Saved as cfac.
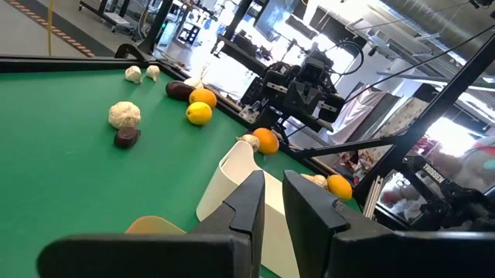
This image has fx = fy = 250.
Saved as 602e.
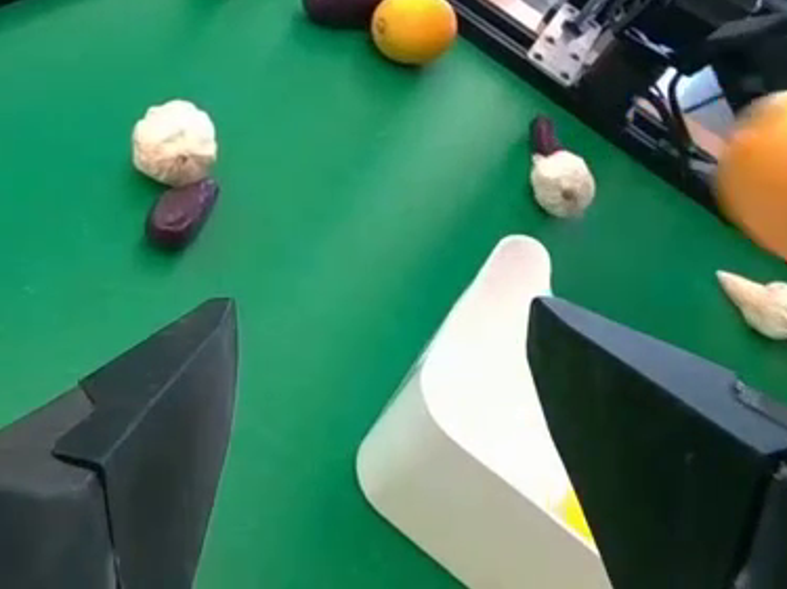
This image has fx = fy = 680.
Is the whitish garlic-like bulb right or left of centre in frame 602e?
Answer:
left
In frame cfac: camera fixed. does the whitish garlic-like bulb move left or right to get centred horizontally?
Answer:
right
